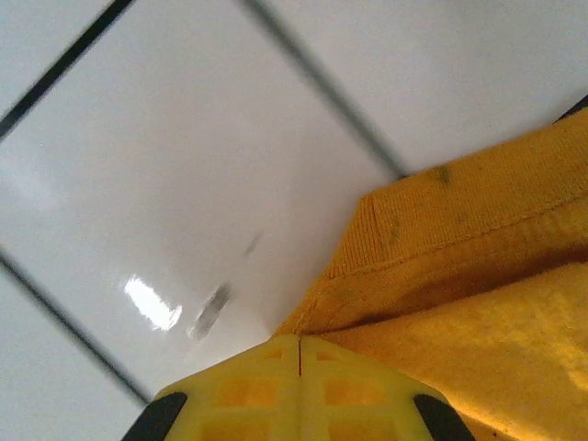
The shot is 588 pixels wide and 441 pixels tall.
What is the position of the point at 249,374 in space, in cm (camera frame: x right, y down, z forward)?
(-0.8, 3.0, 7.2)

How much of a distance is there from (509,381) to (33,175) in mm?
141

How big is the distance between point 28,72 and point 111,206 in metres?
0.041

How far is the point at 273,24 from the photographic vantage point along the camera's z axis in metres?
0.093

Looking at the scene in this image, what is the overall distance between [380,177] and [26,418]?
129 mm

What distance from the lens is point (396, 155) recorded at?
97mm

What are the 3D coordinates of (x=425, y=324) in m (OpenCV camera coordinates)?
(0.035, 0.027, 0.094)

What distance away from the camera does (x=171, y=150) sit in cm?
9.8

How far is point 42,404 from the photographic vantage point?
11.0 centimetres

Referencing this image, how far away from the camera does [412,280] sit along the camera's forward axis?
0.095m

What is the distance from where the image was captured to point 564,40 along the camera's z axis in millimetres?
92

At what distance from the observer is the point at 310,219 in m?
0.100

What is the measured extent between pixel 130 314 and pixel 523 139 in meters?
0.119

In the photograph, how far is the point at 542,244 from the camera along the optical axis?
92 mm

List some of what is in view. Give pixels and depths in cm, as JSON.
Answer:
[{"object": "cloth", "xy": [441, 276], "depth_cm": 9.4}]
